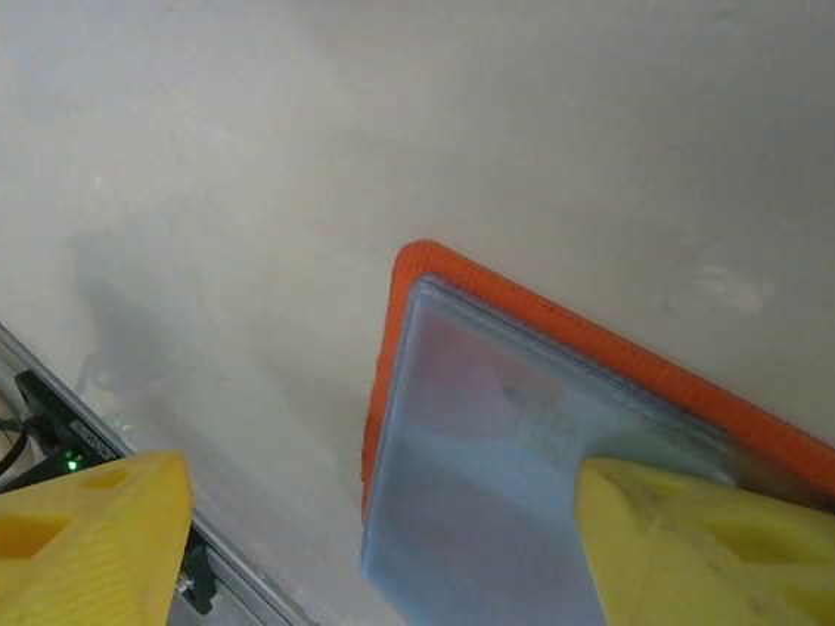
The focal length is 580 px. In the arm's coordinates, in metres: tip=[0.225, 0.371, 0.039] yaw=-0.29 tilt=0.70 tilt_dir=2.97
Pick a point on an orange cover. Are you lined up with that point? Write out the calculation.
Orange cover: at (770, 437)
Where the gripper would land if lowered straight down: (460, 410)
Error right in the image ≈ 0.045 m
Error up in the image ≈ 0.021 m (measured parallel to the ground, though from here the point appears below the landing spot)
Image right, in the arm's axes = (cos(yaw), sin(yaw)) = (cos(-0.29), sin(-0.29)) = (0.958, -0.286)
Image up, in the arm's axes = (-sin(yaw), cos(yaw)) = (0.286, 0.958)
Move = error right × image right + error up × image up = 0.045 × (0.958, -0.286) + 0.021 × (0.286, 0.958) = (0.049, 0.007) m
New position = tip + move = (0.225, 0.371) + (0.049, 0.007) = (0.274, 0.378) m
Distance to move = √(0.049² + 0.007²) = 0.049 m
Lined up (within 0.02 m)? 0.049 ≥ 0.02, so no
